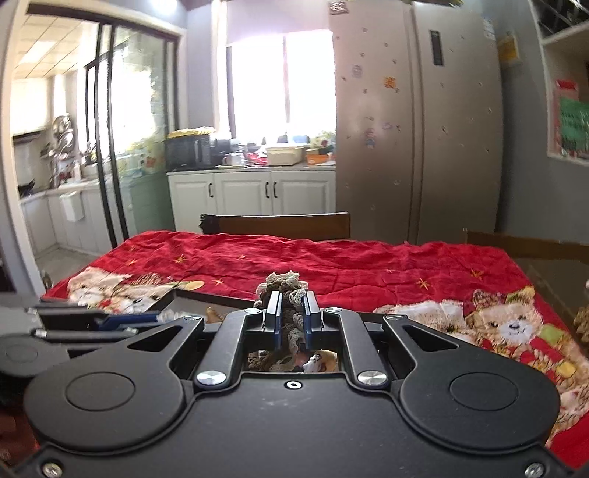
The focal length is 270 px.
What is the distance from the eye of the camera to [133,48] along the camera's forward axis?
158.5 cm

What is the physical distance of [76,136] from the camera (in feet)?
9.052

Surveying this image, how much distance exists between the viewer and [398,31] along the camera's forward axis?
102.3 cm

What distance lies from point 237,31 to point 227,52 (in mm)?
231

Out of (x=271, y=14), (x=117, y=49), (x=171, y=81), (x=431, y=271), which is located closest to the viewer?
(x=431, y=271)

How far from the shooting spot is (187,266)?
1.694 ft

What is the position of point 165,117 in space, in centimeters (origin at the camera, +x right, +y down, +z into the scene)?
(-112.8, -101.0, 209.8)

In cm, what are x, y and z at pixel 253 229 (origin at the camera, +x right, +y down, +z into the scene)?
(-11.6, -0.5, 80.4)

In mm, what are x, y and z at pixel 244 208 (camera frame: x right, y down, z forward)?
(-340, -163, 1947)

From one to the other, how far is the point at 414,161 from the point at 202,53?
6.721ft

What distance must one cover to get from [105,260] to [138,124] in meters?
1.782

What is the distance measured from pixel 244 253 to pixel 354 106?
1.019 meters

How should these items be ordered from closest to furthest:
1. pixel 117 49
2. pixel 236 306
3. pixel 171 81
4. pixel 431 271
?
pixel 236 306 < pixel 431 271 < pixel 117 49 < pixel 171 81

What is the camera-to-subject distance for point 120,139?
66.18 inches

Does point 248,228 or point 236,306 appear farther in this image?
point 248,228

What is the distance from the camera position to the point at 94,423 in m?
0.032

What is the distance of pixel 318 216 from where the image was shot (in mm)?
764

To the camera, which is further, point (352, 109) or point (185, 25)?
point (185, 25)

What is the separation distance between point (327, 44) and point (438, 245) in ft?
6.518

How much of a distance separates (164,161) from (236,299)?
7.182ft

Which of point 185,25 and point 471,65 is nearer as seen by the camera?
point 471,65

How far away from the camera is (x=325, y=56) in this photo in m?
1.854

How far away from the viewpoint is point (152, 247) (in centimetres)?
60.0
